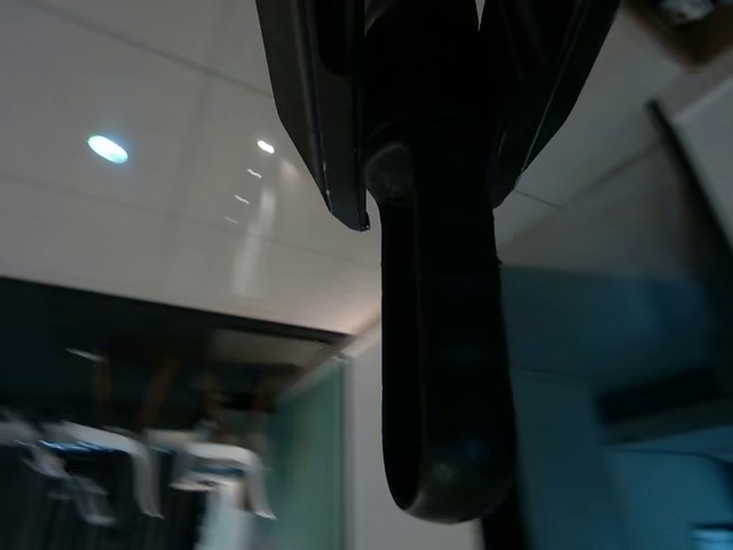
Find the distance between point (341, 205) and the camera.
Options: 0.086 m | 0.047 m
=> 0.086 m
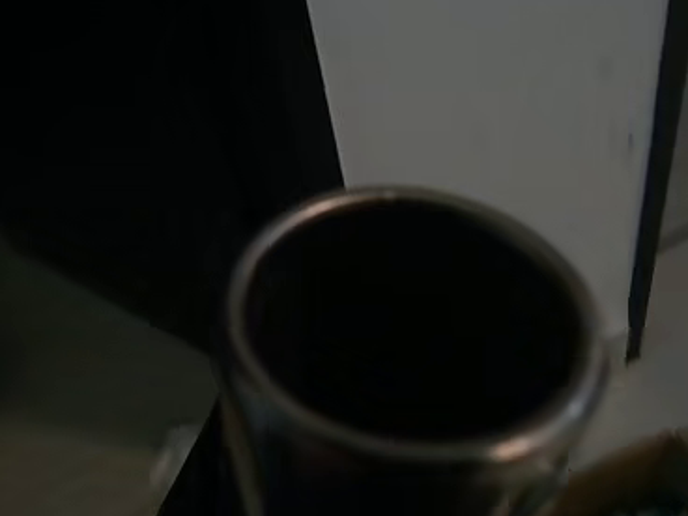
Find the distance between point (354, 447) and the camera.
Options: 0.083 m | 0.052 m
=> 0.052 m
